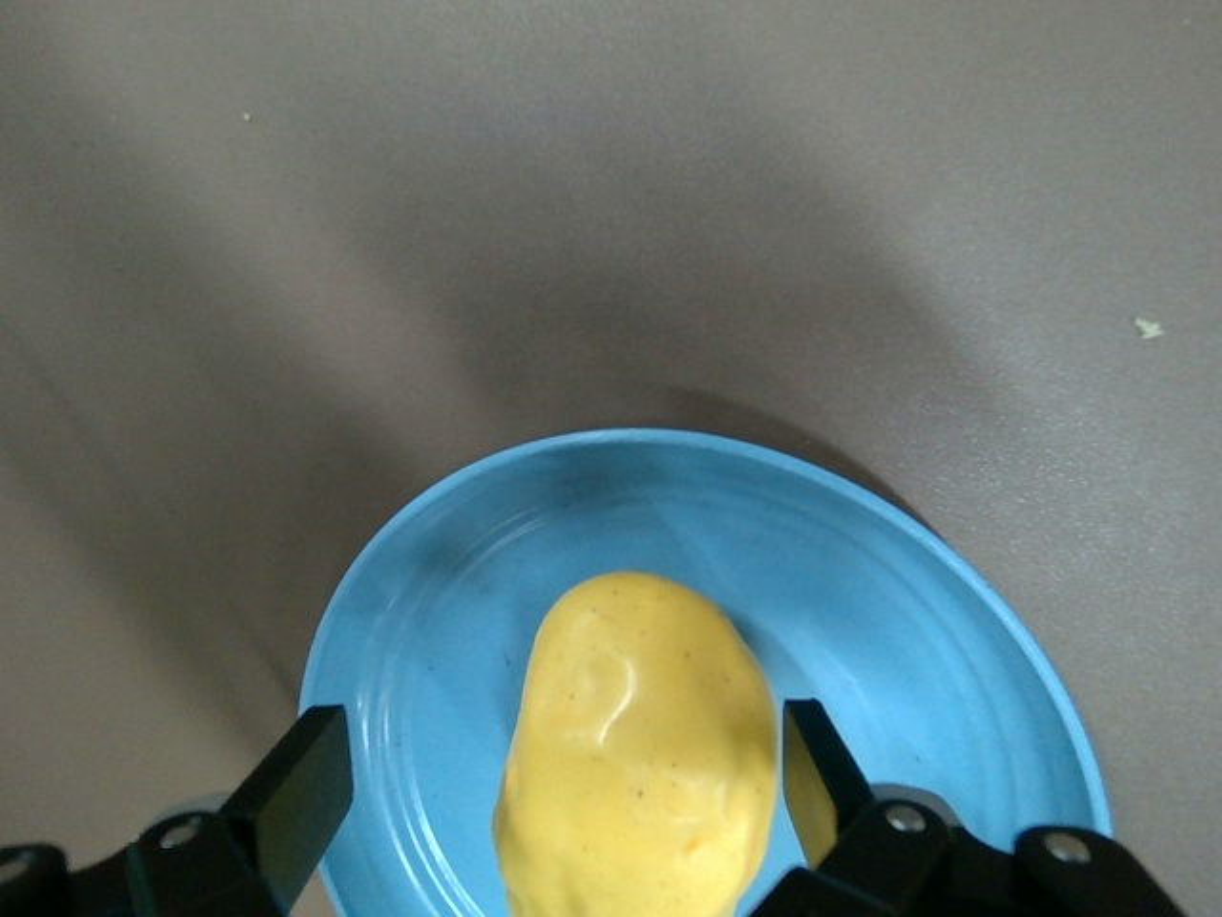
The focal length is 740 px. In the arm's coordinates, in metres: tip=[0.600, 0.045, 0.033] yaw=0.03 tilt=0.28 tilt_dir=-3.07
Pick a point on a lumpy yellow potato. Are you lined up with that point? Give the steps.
Lumpy yellow potato: pixel (634, 751)
Spot straight below the gripper: (567, 730)
Gap right in the picture ~ 0.020 m
Gap up in the picture ~ 0.008 m, after correcting for the viewing angle (in raw pixels, the point is below the landing spot)
Picture right, in the arm's axes = (cos(yaw), sin(yaw)) = (cos(0.03), sin(0.03)) = (1.000, 0.030)
Picture up, in the arm's axes = (-sin(yaw), cos(yaw)) = (-0.030, 1.000)
Move = gap right * picture right + gap up * picture up = 0.020 * (1.000, 0.030) + 0.008 * (-0.030, 1.000) = (0.020, 0.009) m
New position = tip + move = (0.600, 0.045) + (0.020, 0.009) = (0.620, 0.054) m
Distance to move = sqrt(0.020**2 + 0.009**2) = 0.022 m
Lined up (within 0.02 m)? 0.022 >= 0.02, so no
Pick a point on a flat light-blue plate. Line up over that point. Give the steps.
Flat light-blue plate: pixel (917, 595)
Spot straight below the gripper: (567, 730)
Gap right in the picture ~ 0.074 m
Gap up in the picture ~ 0.030 m
Picture right, in the arm's axes = (cos(yaw), sin(yaw)) = (cos(0.03), sin(0.03)) = (1.000, 0.030)
Picture up, in the arm's axes = (-sin(yaw), cos(yaw)) = (-0.030, 1.000)
Move = gap right * picture right + gap up * picture up = 0.074 * (1.000, 0.030) + 0.030 * (-0.030, 1.000) = (0.073, 0.032) m
New position = tip + move = (0.600, 0.045) + (0.073, 0.032) = (0.673, 0.077) m
Distance to move = sqrt(0.073**2 + 0.032**2) = 0.080 m
Already lined up (within 0.02 m)? 0.080 >= 0.02, so no
